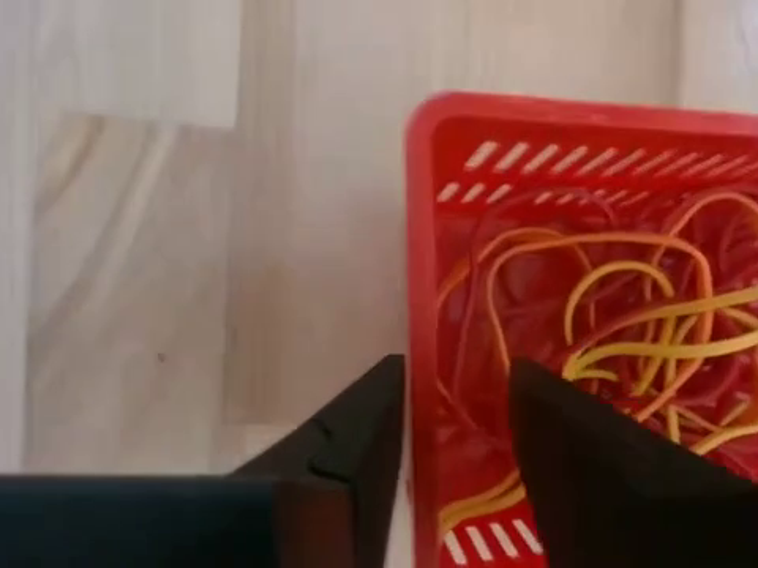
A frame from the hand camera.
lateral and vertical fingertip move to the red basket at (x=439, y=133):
Left 0.01 metres; up 0.05 metres.
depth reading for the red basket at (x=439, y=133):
0.09 metres.
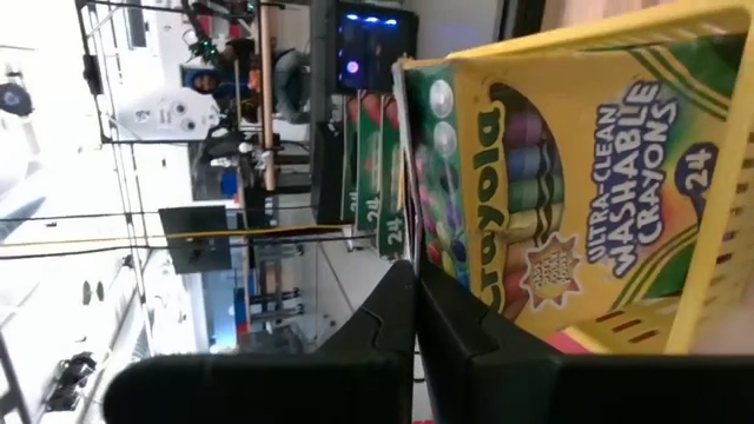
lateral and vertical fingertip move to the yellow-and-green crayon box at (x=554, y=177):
Right 0.04 metres; up 0.03 metres.
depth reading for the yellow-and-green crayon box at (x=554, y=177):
0.11 metres.
